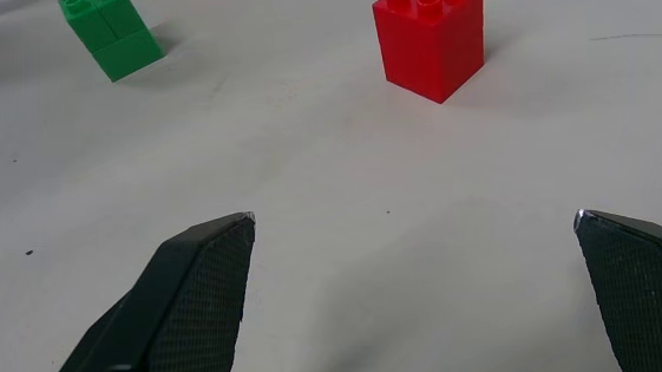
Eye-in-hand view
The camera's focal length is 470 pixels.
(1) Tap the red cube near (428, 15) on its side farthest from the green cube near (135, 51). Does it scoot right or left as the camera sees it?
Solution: Left
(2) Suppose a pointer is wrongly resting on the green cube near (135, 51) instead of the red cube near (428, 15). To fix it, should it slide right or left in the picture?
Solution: Right
